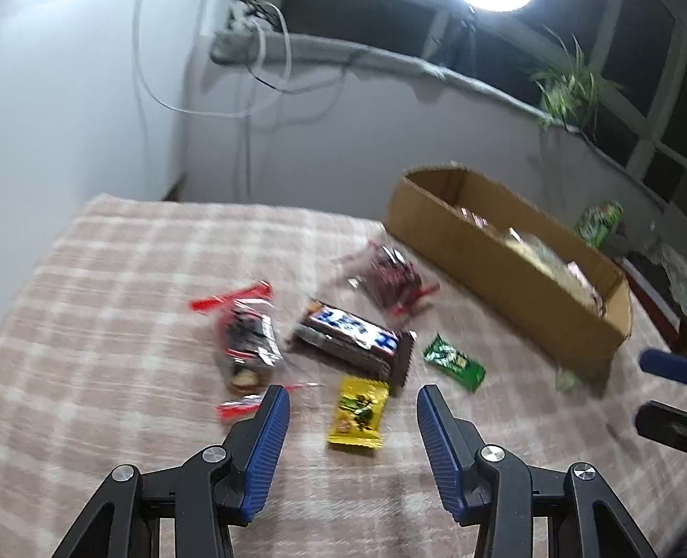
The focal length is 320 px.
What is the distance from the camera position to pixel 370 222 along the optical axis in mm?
331

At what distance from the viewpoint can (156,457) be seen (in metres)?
0.118

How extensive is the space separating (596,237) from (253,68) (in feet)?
3.213

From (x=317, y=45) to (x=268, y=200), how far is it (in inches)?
14.39

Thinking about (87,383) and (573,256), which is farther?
(573,256)

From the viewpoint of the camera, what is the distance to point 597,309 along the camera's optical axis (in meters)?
0.252

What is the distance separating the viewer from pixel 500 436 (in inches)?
6.53

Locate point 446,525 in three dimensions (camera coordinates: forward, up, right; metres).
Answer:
(0.119, -0.121, 0.051)

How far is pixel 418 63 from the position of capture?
0.529 metres

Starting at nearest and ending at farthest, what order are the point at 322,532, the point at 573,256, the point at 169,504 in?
the point at 169,504
the point at 322,532
the point at 573,256

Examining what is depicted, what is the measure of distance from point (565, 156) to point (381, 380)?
83.9 centimetres

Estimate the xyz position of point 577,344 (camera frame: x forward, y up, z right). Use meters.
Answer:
(0.207, -0.049, 0.190)

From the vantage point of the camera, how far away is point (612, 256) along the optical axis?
743mm

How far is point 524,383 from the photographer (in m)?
0.205

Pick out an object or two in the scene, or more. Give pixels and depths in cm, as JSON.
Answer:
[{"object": "snack wrappers", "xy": [358, 417], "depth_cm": 15.5}, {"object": "table", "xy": [99, 287], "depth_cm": 19.0}]

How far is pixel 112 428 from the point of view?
121 millimetres

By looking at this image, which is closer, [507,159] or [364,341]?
[364,341]

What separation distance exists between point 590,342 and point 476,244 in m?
0.126
